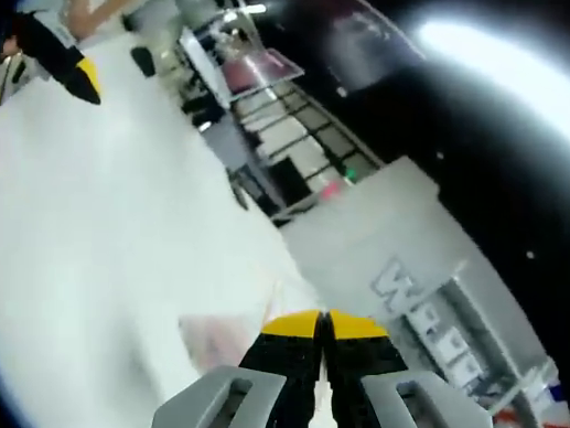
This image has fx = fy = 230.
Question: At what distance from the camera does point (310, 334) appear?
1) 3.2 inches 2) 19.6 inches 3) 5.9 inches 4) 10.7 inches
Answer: 1) 3.2 inches

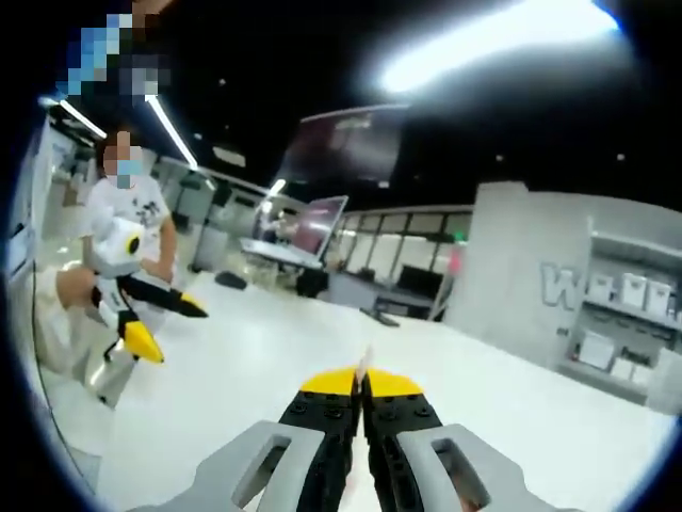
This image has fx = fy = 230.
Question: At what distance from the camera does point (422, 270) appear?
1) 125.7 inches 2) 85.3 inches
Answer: 1) 125.7 inches

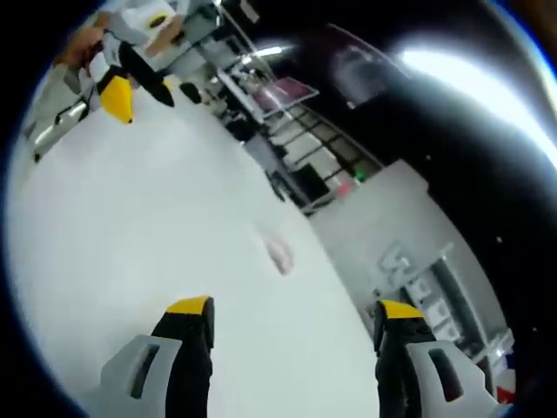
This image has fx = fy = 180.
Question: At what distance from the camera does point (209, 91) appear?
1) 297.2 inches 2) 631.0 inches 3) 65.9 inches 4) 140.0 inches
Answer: 4) 140.0 inches

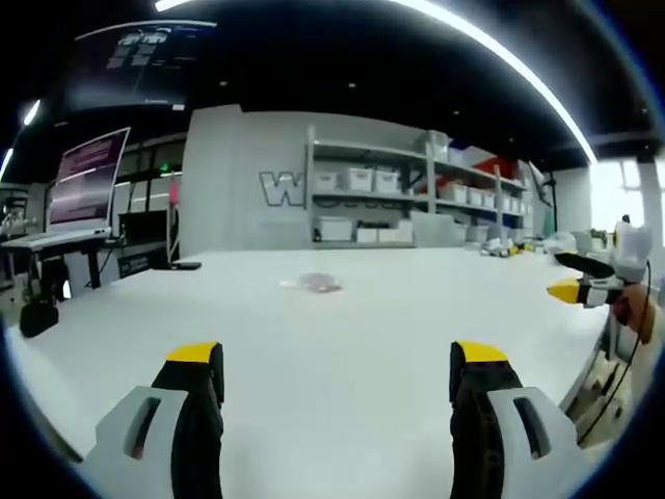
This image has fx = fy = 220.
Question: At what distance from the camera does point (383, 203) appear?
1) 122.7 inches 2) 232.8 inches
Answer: 1) 122.7 inches

